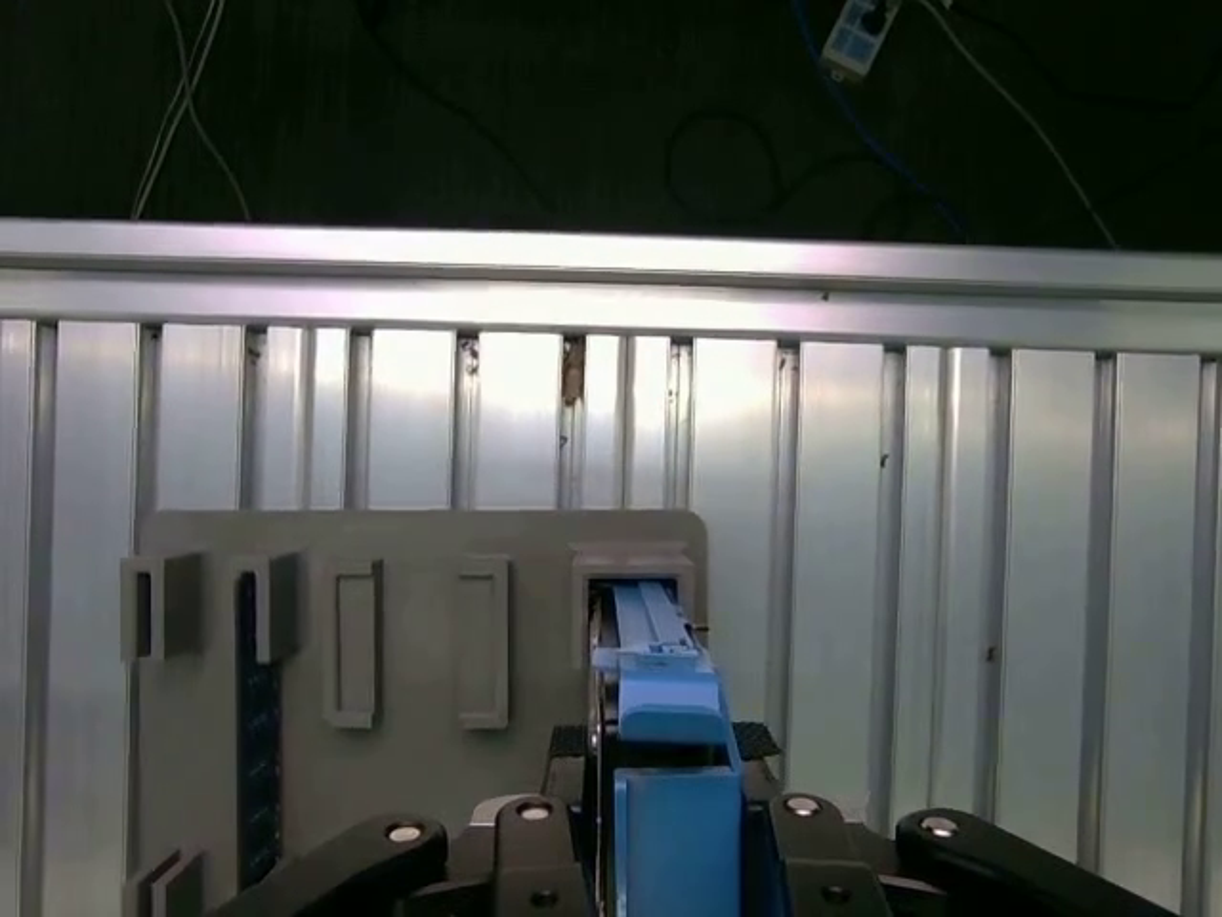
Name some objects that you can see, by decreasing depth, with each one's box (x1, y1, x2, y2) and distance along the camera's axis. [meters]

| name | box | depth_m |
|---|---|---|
| white power strip | [821, 0, 899, 82] | 1.094 |
| gray plastic holder board | [122, 510, 706, 915] | 0.272 |
| dark blue strip | [235, 575, 283, 888] | 0.256 |

